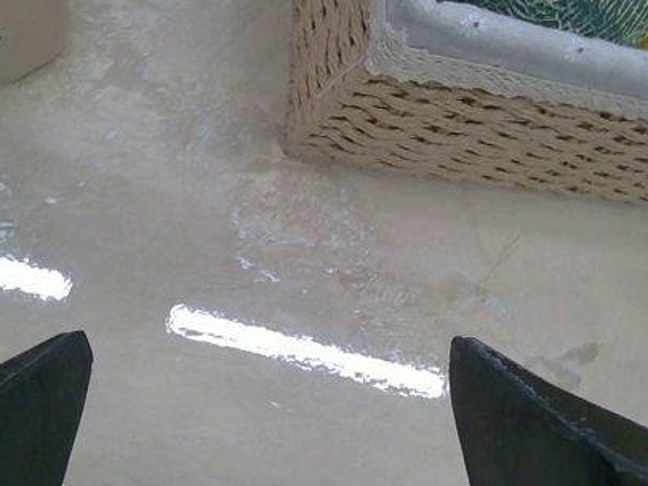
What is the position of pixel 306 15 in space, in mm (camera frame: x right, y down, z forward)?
(-11, -138, 378)

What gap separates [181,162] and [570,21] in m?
0.221

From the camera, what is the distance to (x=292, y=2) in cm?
41.7

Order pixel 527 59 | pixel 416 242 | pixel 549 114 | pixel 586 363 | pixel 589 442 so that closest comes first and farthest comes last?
pixel 589 442, pixel 527 59, pixel 549 114, pixel 416 242, pixel 586 363

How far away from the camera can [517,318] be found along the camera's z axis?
42.9 cm

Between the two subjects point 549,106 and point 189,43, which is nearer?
point 549,106

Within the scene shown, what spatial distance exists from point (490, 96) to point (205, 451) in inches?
9.43

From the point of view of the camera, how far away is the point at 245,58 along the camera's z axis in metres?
0.398

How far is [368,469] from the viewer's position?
372mm

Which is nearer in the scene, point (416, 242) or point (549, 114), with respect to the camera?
point (549, 114)

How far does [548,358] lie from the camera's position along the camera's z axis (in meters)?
0.431

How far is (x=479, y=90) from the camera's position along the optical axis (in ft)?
0.981

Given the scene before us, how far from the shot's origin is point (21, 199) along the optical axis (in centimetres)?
33.6

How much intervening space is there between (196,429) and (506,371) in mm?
263

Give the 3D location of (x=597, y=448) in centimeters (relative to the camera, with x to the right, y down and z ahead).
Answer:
(3.5, 2.7, 8.1)

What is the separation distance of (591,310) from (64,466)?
1.326 ft

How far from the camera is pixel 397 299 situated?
1.315 feet

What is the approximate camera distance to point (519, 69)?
0.261m

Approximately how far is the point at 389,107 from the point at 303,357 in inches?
6.05

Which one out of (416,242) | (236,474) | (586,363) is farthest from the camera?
(586,363)

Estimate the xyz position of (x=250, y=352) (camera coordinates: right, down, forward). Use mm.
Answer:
(-43, 64, 362)

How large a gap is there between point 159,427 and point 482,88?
0.241 meters

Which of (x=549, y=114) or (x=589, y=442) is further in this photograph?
(x=549, y=114)
